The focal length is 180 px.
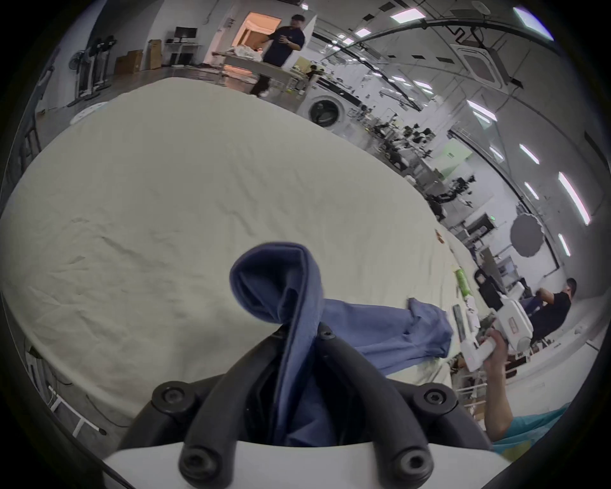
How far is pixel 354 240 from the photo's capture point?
0.422 meters

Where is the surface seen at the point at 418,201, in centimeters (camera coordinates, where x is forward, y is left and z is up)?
(106.2, -77.2, 29.8)

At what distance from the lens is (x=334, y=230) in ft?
1.326

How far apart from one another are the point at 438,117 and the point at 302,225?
8.072 meters

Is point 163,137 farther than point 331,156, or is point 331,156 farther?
point 331,156

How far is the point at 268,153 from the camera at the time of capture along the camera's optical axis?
44.4cm

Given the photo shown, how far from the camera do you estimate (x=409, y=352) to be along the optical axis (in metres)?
0.292

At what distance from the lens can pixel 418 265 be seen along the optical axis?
1.798 ft

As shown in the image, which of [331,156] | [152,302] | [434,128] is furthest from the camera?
[434,128]

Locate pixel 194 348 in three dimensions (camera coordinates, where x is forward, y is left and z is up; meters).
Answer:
(0.160, 0.129, -0.120)

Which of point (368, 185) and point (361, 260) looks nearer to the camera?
point (361, 260)

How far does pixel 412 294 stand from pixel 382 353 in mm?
249

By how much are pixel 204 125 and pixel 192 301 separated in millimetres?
470

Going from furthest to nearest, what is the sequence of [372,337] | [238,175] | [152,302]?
[238,175]
[372,337]
[152,302]

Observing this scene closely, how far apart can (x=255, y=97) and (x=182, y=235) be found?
36.44 inches

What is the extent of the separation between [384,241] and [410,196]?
0.730m

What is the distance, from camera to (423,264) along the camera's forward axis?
0.576 meters

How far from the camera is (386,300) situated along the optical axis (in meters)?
0.373

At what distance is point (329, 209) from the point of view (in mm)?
440

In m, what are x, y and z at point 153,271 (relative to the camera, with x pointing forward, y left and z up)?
(0.174, 0.194, -0.034)

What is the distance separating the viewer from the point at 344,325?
0.771 feet

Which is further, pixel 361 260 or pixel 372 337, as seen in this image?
pixel 361 260

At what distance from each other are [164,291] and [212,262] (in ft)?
0.259
